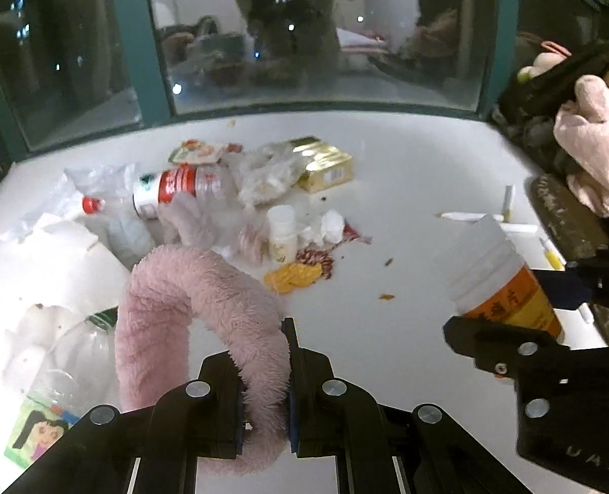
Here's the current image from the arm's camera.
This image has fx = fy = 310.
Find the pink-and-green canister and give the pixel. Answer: Not in view
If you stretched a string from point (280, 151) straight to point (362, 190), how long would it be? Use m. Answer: Roughly 0.130 m
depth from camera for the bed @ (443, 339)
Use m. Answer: Not in the image
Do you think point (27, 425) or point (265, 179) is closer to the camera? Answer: Point (27, 425)
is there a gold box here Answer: Yes
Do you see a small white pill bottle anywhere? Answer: Yes
